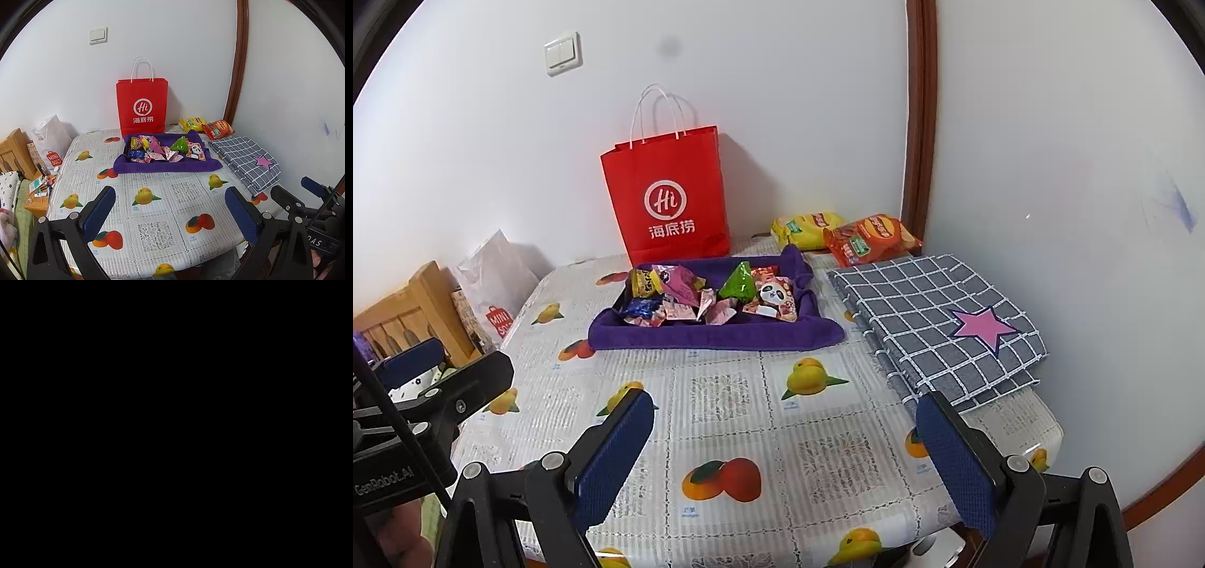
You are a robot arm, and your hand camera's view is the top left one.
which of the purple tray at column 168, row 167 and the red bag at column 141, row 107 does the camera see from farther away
the red bag

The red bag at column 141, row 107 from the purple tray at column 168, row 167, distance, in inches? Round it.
roughly 12 inches

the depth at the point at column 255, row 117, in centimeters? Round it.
roughly 64 centimeters

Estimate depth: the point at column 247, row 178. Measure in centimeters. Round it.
roughly 42 centimeters

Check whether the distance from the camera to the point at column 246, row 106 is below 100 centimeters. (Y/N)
Y

